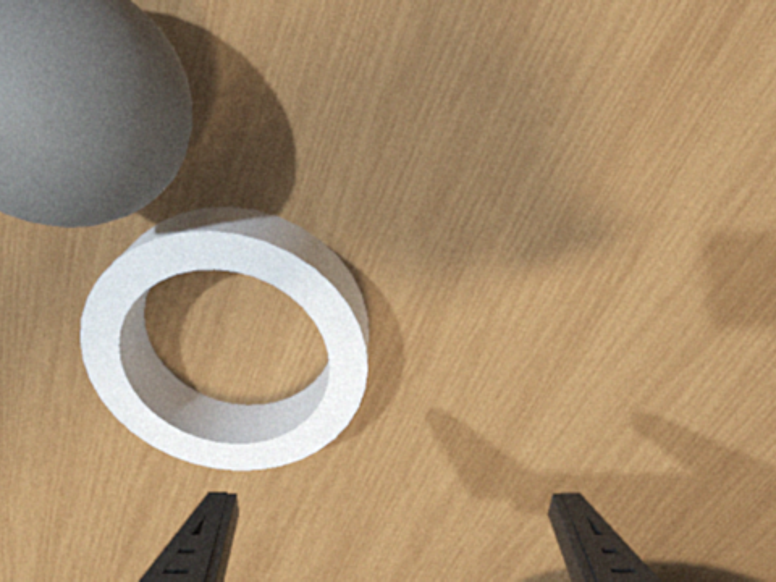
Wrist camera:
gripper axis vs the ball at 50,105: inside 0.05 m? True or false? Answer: false
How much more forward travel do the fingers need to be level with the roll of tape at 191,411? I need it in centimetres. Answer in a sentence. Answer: In the pointing direction, the distance still to close between the jaws and the roll of tape at 191,411 is 8.5 cm.
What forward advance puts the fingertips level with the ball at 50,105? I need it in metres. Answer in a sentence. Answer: The approach depth from the fingertips to the ball at 50,105 is about 0.036 m.
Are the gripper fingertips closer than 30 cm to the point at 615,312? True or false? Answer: true
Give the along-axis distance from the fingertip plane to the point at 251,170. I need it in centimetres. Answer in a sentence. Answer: Along the gripper's pointing direction, the point at 251,170 lies ahead of the fingertips by 9.8 cm.
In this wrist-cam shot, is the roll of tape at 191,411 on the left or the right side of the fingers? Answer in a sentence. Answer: The roll of tape at 191,411 is positioned to the gripper's left.
